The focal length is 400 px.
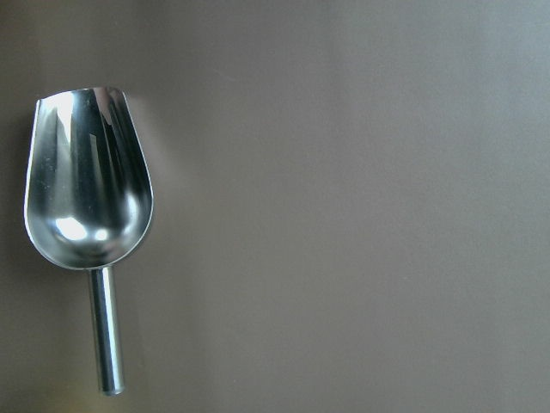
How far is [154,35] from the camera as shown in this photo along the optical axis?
0.33 metres

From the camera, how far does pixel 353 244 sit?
1.146ft

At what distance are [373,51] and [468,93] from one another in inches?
3.56

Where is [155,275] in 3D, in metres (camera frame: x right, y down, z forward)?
(-0.105, 0.061, 0.345)

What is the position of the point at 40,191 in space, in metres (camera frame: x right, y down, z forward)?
(-0.181, -0.011, 0.305)

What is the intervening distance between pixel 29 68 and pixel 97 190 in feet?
0.39

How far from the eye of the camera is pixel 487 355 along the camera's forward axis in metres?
0.36

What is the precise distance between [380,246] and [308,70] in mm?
164

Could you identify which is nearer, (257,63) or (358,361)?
(257,63)

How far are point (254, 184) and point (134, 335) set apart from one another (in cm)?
16.9

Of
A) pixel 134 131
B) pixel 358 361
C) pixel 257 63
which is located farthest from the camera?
pixel 358 361

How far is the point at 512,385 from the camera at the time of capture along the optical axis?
36.6 centimetres

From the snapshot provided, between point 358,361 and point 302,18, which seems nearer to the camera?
point 302,18

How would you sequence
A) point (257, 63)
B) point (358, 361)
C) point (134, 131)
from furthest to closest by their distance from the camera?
point (358, 361), point (257, 63), point (134, 131)

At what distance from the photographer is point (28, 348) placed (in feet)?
1.14

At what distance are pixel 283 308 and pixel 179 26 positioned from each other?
256 mm

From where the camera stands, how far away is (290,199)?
13.54 inches

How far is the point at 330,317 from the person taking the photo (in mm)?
354

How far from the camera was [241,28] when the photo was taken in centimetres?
33.1

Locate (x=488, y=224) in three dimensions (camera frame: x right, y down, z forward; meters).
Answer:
(0.189, 0.018, 0.352)

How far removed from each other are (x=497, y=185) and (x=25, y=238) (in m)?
0.41

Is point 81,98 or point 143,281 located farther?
point 143,281

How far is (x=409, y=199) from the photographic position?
0.35 m
